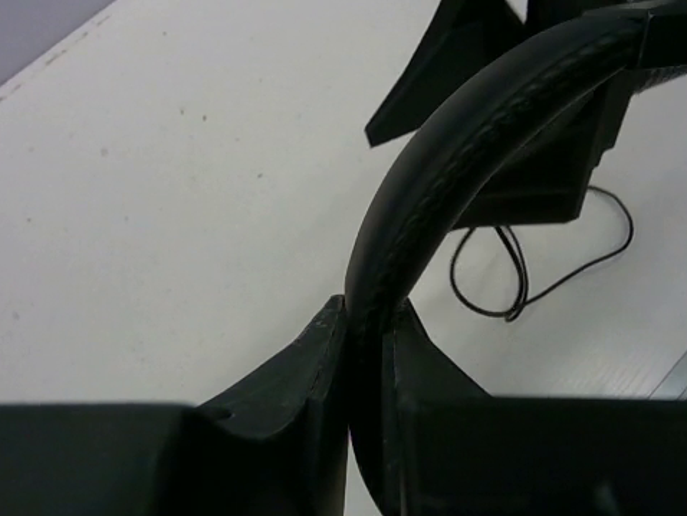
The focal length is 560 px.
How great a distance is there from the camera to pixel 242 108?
0.589m

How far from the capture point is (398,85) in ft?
0.874

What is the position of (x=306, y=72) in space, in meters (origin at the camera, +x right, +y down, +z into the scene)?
(-0.038, -0.196, 0.593)

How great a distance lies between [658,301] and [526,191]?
1.023ft

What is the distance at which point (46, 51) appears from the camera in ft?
2.126

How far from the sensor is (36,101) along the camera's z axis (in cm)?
62.6

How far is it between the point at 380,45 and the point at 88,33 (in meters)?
0.332

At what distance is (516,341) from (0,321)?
0.472 meters

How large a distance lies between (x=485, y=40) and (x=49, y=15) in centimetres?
55.8

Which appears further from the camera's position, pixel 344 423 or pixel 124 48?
pixel 124 48

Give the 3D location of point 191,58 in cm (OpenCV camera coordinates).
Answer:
(-16.4, -21.7, 61.8)

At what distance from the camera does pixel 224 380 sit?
0.498 meters

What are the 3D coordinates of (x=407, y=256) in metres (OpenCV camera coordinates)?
(0.013, 0.000, 0.110)

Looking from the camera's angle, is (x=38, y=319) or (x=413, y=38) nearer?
(x=38, y=319)

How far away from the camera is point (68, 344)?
0.530 metres

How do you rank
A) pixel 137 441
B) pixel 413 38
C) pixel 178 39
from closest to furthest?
pixel 137 441, pixel 413 38, pixel 178 39

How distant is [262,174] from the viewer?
0.560 metres

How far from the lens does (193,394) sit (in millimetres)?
498

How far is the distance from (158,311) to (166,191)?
12.1cm

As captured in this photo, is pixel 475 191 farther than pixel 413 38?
No

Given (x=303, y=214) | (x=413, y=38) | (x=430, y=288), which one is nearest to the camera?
(x=430, y=288)

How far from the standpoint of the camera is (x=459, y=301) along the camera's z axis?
1.612ft

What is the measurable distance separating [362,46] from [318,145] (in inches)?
5.00
